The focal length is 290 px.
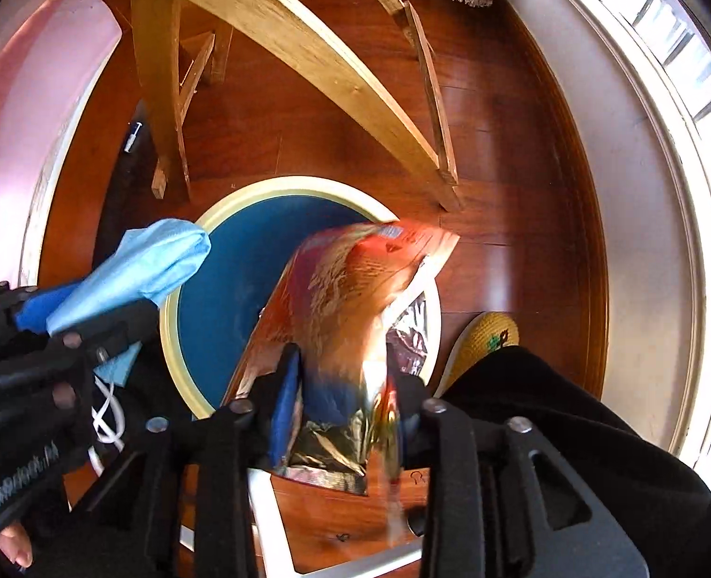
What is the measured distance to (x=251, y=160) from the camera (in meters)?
0.49

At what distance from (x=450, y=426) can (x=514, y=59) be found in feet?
2.90

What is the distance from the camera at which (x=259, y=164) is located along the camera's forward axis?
49.0cm

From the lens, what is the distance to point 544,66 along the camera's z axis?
43.8 cm

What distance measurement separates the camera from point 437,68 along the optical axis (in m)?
0.51

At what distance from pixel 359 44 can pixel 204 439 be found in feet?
2.54

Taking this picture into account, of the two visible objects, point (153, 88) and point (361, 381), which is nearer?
point (361, 381)

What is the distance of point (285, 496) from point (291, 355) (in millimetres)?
523

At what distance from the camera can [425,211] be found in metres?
0.48

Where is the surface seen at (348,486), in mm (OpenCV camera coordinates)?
(-1, 74, 89)

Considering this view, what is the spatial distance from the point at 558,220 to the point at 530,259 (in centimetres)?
11.9

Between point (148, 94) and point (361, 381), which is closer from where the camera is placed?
point (361, 381)

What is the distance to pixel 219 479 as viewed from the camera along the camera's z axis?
49 mm

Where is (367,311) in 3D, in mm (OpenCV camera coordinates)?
(4, 8, 102)

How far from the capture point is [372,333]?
9.9 centimetres

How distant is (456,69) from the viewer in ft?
1.66

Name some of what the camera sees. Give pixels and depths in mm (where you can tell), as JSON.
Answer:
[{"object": "orange-red foil snack wrapper", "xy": [343, 297]}, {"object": "yellow slipper", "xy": [484, 339], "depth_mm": 413}]

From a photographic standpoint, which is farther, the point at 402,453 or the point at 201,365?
the point at 201,365
